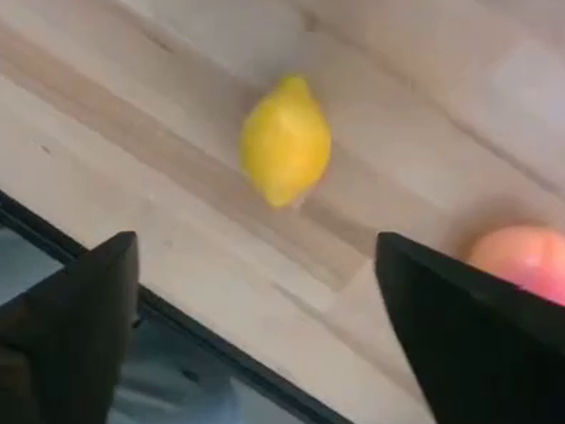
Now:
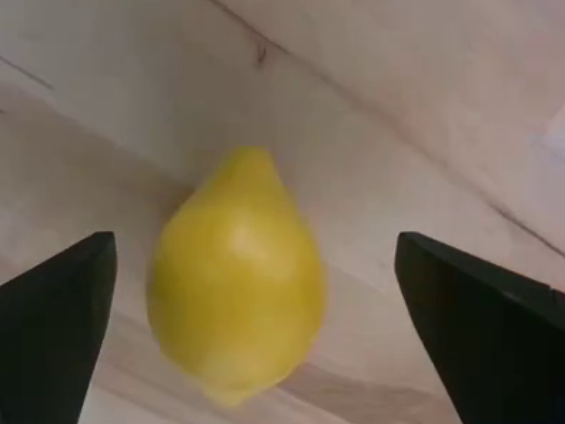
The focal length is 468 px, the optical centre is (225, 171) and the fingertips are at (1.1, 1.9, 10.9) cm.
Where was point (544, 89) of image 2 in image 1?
[489, 46]
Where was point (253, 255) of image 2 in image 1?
[292, 131]
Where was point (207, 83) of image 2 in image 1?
[277, 39]
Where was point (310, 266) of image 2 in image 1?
[321, 138]
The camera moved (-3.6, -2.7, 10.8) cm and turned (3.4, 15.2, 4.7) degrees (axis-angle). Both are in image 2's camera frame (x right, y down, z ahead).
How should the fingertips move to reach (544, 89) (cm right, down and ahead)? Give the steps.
Same point in image 1: (489, 46)
Lens distortion: small
Without the rotation = (489, 46) rotated by (-3.4, -15.2, -4.7) degrees = (333, 72)
Disparity in x = 333 - 544 = -211 px
Pixels from centre = 333 - 225 = 108 px
Depth = (focal length * move right - pixels from centre * move ahead) / disparity = (468 * (-3.6) - 108 * 10.8) / (-211) = (-1684.8 - 1166.4) / (-211) = -2851.2 / (-211) = 13.5 cm
Right of the camera = (x - centre x) * depth / focal length = (544 - 225) * 13.5 / 468 = 9.2 cm
Down from the camera = (y - centre y) * depth / focal length = (89 - 171) * 13.5 / 468 = -2.4 cm
Offset = (right, down, depth) - fingertips = (9.2, -2.4, 13.5) - (1.1, 1.9, 10.9) = (8.1, -4.3, 2.6) cm
Between the fingers? no
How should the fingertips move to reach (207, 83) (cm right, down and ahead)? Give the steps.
Same point in image 1: (277, 39)
Lens distortion: small
Without the rotation = (277, 39) rotated by (-3.4, -15.2, -4.7) degrees = (142, 69)
Disparity in x = 142 - 207 = -65 px
Pixels from centre = 142 - 225 = -83 px
Depth = (focal length * move right - pixels from centre * move ahead) / disparity = (468 * (-3.6) - (-83) * 10.8) / (-65) = (-1684.8 - (-896.4)) / (-65) = -788.4 / (-65) = 12.1 cm
Right of the camera = (x - centre x) * depth / focal length = (207 - 225) * 12.1 / 468 = -0.5 cm
Down from the camera = (y - centre y) * depth / focal length = (83 - 171) * 12.1 / 468 = -2.3 cm
Offset = (right, down, depth) - fingertips = (-0.5, -2.3, 12.1) - (1.1, 1.9, 10.9) = (-1.6, -4.2, 1.2) cm
Between the fingers? no
